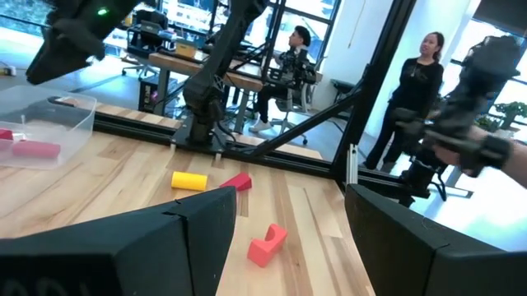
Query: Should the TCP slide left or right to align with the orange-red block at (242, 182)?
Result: left
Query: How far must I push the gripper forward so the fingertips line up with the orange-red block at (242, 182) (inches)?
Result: roughly 15.6 in
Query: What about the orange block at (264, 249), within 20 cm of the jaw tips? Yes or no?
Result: no
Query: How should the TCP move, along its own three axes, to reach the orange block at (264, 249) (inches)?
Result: 0.5 in left, 7.9 in down, 8.0 in forward
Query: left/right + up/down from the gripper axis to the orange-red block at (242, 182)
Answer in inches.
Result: 2.4 in left, 7.6 in down
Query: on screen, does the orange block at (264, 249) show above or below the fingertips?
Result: below
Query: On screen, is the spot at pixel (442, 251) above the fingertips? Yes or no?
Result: no
